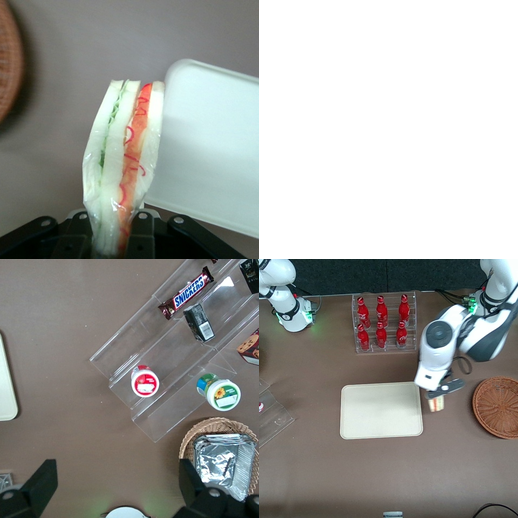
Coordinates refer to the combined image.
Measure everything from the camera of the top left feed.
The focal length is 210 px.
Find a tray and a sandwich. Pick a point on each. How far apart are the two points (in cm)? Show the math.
Tray: at (238, 157), depth ≈ 36.2 cm
Sandwich: at (122, 172), depth ≈ 12.4 cm
Gap across the image ≈ 19.2 cm
Depth gap = 36.2 − 12.4 = 23.8 cm
Distance = √(gap across the image² + depth gap²) = √(19.2² + 23.8²) = 30.6 cm
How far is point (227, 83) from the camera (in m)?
0.345
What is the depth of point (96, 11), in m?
0.349
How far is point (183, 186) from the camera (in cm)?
38.1
